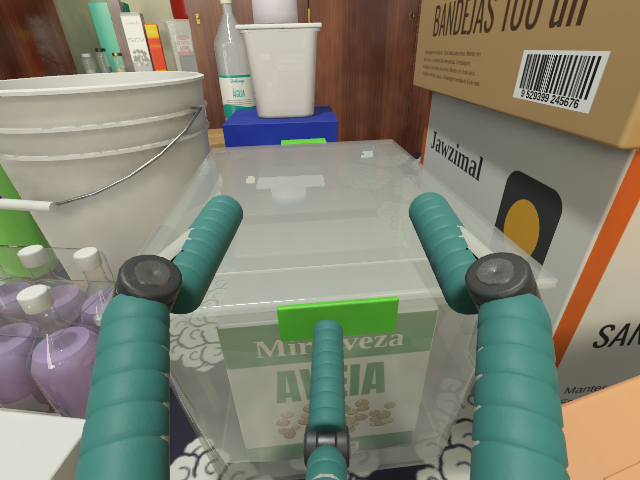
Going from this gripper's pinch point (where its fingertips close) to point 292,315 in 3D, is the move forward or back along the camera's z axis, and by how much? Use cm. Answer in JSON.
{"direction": "forward", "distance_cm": 6.0}

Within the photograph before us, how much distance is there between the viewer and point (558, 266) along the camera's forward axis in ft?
0.83

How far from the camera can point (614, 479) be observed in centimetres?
14.0

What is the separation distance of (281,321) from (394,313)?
0.07 m

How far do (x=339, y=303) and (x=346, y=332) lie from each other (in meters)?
0.02

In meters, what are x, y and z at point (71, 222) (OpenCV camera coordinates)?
(-0.348, -0.024, 0.469)

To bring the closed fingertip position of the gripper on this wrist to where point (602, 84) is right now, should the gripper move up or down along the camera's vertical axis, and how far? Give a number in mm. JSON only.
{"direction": "up", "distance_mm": 100}

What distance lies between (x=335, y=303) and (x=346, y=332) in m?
0.02

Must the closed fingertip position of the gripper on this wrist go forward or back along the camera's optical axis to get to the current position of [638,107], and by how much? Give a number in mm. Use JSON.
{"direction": "forward", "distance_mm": 45}

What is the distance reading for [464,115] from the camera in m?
0.38

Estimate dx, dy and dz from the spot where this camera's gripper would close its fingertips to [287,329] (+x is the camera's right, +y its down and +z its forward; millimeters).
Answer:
(-21, 41, 64)

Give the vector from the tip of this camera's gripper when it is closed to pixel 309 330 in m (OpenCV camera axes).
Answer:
(-0.008, 0.042, 0.066)

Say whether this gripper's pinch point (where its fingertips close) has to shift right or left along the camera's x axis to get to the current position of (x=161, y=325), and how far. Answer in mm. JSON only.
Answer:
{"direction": "left", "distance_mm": 37}

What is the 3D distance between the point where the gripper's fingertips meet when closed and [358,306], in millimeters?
69

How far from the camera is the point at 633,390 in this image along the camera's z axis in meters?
0.18

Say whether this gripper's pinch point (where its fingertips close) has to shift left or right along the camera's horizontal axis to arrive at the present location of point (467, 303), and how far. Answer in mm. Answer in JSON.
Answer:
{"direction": "right", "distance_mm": 35}

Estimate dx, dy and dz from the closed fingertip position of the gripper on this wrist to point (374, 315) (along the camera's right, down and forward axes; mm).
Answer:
(29, 33, 65)

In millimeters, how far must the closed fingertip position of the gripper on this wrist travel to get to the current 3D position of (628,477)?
155

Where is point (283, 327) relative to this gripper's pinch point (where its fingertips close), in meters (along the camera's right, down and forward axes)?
(-0.023, 0.039, 0.063)

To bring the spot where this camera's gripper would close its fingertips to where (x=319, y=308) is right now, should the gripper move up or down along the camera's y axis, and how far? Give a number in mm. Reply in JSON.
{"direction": "down", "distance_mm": 28}
